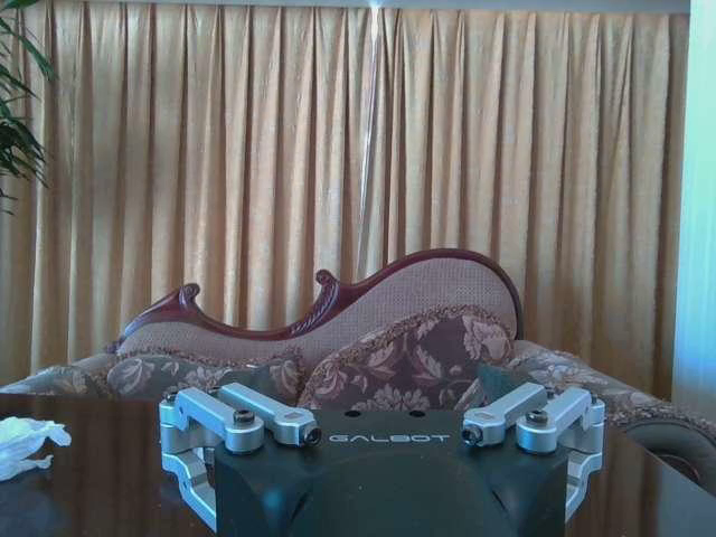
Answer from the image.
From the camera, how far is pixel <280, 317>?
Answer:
2.36 m
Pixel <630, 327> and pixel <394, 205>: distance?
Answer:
1.42 m
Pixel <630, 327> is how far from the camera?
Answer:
2.32 m
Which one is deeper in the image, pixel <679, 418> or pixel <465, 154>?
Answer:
pixel <465, 154>
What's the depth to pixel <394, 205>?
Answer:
2.35 m
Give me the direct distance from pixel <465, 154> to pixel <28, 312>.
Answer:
2.53 m
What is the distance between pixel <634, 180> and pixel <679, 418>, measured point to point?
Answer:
1.81 m
